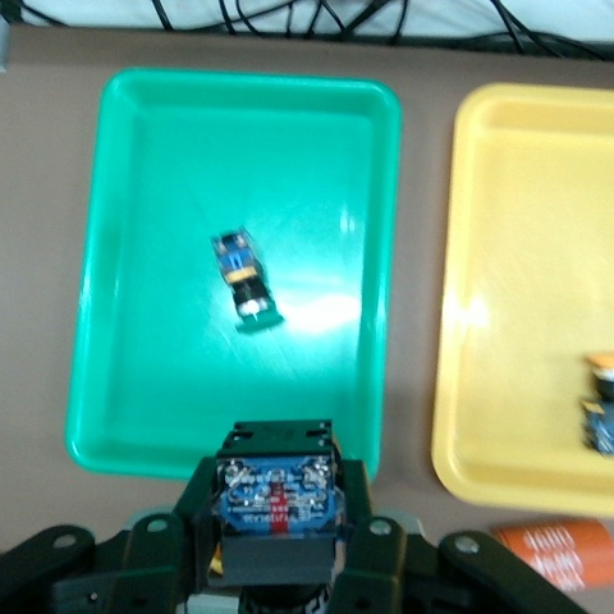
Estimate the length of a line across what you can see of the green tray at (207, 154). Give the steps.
Physical span: about 24.9 cm
Opposite edges: (84, 267), (388, 287)
Apparent span = sqrt((388 - 84)^2 + (287 - 267)^2) = 305 px
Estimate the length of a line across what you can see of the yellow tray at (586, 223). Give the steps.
Physical span: about 33.4 cm
Opposite edges: (576, 512), (602, 91)
Apparent span = sqrt((602 - 576)^2 + (512 - 91)^2) = 422 px
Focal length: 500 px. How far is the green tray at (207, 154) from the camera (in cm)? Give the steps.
Depth = focal length * physical span / apparent span = 500 * 24.9 / 305 = 40.8 cm
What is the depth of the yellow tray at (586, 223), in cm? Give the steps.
Depth = focal length * physical span / apparent span = 500 * 33.4 / 422 = 39.6 cm
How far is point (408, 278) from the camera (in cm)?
41.9
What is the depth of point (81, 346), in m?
0.403
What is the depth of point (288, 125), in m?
0.430
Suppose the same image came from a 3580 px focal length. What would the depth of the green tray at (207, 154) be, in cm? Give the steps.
Depth = focal length * physical span / apparent span = 3580 * 24.9 / 305 = 292.3 cm
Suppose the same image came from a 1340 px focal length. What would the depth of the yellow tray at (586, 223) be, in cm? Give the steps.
Depth = focal length * physical span / apparent span = 1340 * 33.4 / 422 = 106.1 cm
